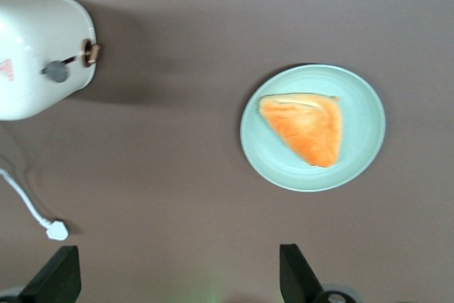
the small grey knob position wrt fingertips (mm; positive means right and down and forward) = [-152, -83, 221]
